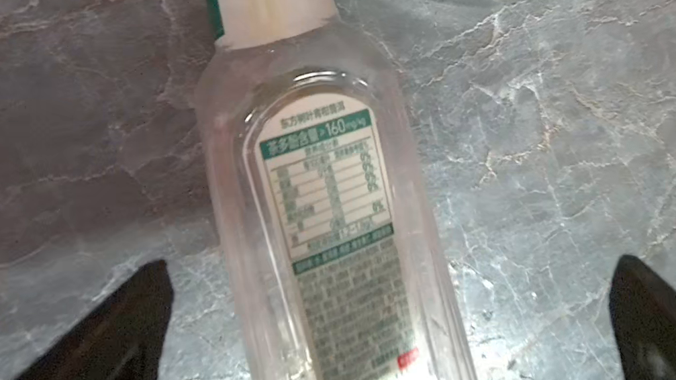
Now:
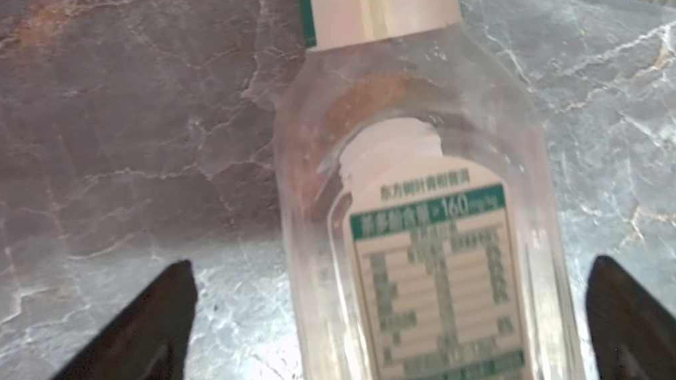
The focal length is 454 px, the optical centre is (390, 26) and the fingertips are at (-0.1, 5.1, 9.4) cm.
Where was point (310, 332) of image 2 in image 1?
[234, 250]
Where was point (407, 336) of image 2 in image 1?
[308, 223]
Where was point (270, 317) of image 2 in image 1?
[195, 290]
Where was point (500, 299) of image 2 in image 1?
[373, 189]
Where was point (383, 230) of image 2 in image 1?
[285, 150]
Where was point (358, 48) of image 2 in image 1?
[258, 36]
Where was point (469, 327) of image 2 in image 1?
[352, 211]
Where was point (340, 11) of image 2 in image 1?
[242, 13]
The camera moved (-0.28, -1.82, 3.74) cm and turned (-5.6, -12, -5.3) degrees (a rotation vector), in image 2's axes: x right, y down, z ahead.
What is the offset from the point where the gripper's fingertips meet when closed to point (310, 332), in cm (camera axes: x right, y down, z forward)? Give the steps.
Match in image 1: (234, 250)
Lens distortion: small
Without the rotation = (234, 250) rotated by (5.6, 12, 5.3) degrees = (322, 178)
Disparity in y = 178 − 332 = -154 px
Pixels from centre = 178 − 26 = 152 px
Depth = (focal length × move down − pixels from centre × move ahead) ÷ disparity = (454 × (-1.82) − 152 × 3.74) ÷ (-154) = (-826.28 − 568.48) ÷ (-154) = -1394.76 ÷ (-154) = 9.1 cm
Right of the camera ≈ -1.6 cm
Down from the camera ≈ 5.7 cm
Offset = (right, down, depth) − fingertips = (-1.6, 5.7, 9.1) − (-0.1, 5.1, 9.4) = (-1.5, 0.6, -0.3) cm
If I closed now, would that point be between the fingertips? yes
